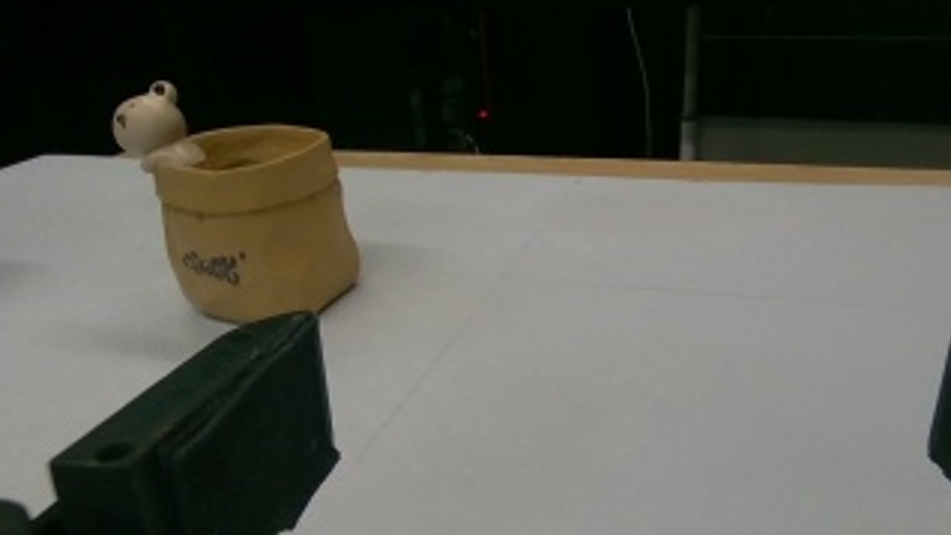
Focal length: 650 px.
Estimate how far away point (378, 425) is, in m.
0.239
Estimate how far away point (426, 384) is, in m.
0.260
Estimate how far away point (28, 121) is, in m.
1.212
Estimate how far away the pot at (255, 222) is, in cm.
28.6
